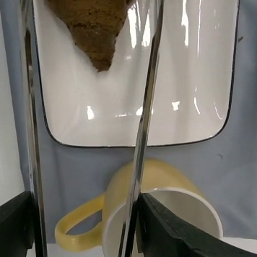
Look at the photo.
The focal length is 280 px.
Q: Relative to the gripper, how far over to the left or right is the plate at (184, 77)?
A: Should be 7.7 centimetres to the right.
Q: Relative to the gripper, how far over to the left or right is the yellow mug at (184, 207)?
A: Should be 7.8 centimetres to the right.
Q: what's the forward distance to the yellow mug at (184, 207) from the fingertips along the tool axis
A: About 4.1 centimetres, forward only.
